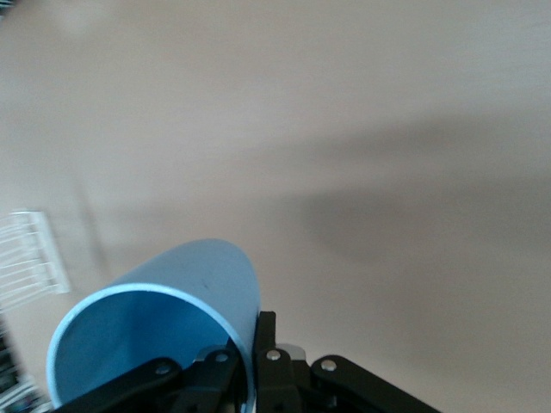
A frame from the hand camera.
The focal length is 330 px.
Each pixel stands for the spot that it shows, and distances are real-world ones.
| distance from the point at (138, 314) to the point at (479, 263) | 30.3 centimeters |
| camera depth of the point at (439, 137) | 30.3 centimeters |
| camera-to-point at (138, 314) distance | 16.6 centimeters |
| real distance the point at (365, 316) to the point at (503, 39) | 30.8 centimeters |
